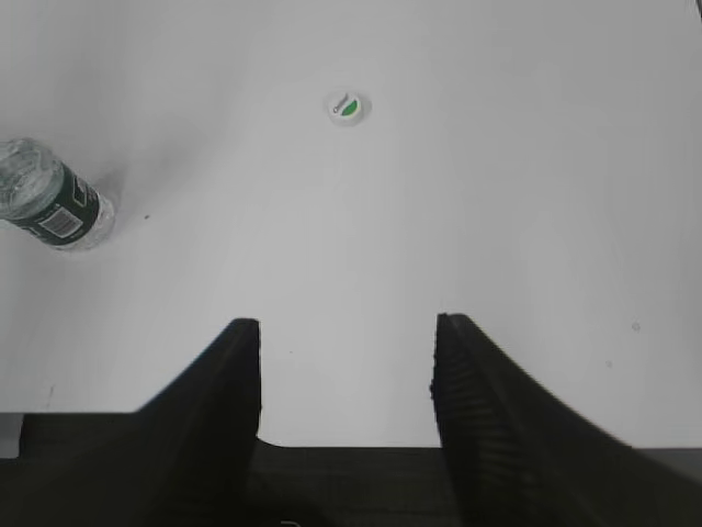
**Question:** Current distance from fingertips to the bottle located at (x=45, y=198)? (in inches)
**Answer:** 13.9

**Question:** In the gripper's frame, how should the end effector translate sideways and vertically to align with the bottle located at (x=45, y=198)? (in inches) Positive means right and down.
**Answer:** (-8.4, 2.3)

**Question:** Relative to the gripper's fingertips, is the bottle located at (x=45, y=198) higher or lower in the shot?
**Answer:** higher

